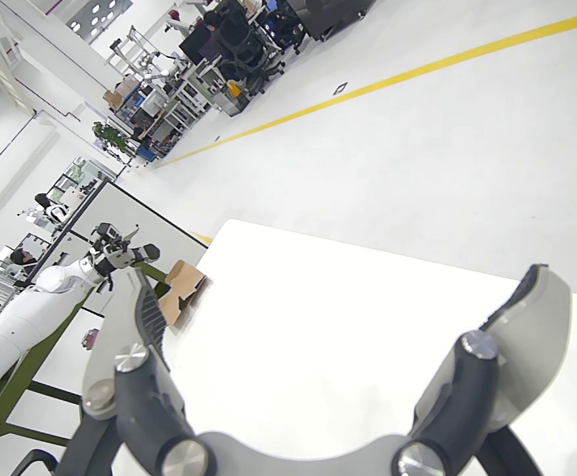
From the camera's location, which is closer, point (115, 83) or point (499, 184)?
point (499, 184)

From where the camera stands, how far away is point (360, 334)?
0.380 meters

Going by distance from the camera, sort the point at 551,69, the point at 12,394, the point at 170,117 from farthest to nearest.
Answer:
the point at 170,117, the point at 551,69, the point at 12,394

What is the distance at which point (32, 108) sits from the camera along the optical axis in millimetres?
5982

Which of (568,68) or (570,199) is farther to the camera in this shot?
(568,68)

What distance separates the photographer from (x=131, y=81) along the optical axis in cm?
533.6

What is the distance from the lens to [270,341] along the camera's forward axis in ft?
1.625

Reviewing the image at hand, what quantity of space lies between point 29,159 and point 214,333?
6.933 meters

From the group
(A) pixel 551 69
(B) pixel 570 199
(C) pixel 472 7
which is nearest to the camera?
(B) pixel 570 199

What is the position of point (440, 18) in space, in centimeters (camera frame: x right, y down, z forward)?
(107.5, -157.3, 208.8)

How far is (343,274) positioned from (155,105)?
5749mm

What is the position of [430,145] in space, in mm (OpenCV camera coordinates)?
(672, -449, 1431)

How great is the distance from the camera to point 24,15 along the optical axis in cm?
469.0

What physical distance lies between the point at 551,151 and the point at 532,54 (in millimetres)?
664

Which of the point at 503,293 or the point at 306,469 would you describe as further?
the point at 503,293

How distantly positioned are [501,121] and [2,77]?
7548 millimetres

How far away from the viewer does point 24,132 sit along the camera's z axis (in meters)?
5.746

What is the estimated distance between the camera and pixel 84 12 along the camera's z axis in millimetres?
5995

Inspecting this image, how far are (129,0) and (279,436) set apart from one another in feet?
26.490

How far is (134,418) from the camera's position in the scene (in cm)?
6.8

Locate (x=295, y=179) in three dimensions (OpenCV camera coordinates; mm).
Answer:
(50, -421, 2224)

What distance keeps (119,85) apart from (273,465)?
21.160 feet

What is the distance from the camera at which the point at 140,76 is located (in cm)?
549.0
